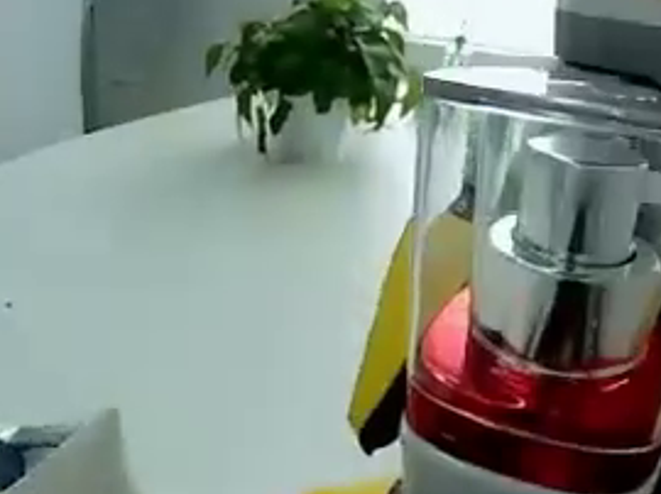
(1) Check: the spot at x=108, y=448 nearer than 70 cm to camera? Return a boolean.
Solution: True
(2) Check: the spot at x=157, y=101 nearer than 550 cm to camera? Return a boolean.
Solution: True
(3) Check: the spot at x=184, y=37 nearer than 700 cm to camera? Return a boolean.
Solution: True
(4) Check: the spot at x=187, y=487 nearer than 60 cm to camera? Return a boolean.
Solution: True
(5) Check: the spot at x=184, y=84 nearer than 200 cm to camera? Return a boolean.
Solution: False
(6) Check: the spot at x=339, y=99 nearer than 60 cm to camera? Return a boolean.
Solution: False
